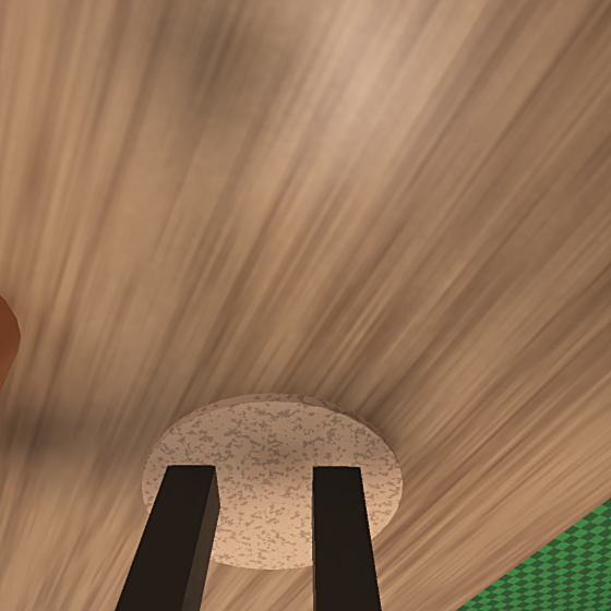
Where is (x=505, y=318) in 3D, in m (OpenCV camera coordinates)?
(0.061, 0.004, 0.123)

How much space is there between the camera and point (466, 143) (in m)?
0.098

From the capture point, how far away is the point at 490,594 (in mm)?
1548

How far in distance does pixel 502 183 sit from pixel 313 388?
82 mm

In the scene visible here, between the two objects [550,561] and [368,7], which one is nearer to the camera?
[368,7]

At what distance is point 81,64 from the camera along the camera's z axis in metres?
0.088

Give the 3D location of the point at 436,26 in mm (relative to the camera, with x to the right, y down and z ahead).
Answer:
(28, -60, 86)

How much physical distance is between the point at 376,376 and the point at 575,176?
0.078 m

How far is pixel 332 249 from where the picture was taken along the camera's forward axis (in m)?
0.110

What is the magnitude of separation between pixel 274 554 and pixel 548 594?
6.440 feet

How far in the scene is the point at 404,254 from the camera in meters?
0.112

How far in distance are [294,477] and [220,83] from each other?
0.129 m

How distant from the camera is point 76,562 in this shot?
17.9cm

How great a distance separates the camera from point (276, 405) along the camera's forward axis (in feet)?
0.434

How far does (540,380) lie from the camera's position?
0.446 feet

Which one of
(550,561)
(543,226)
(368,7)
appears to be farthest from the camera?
(550,561)

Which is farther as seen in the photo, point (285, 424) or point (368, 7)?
point (285, 424)
